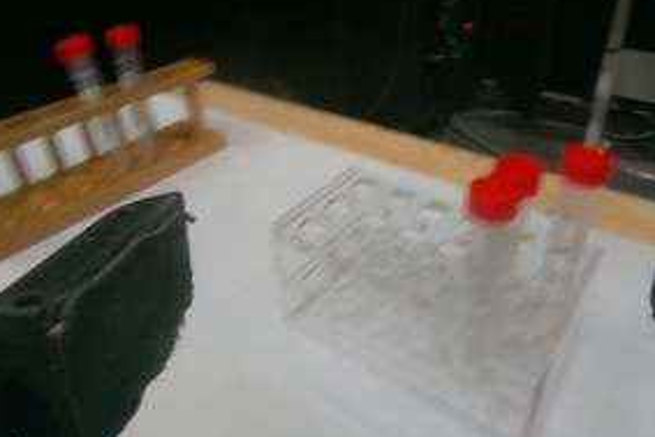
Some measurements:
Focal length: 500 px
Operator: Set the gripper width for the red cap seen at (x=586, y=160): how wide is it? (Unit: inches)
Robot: 0.8 inches
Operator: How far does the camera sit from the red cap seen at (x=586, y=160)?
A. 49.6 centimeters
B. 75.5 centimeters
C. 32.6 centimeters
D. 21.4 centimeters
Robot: D.
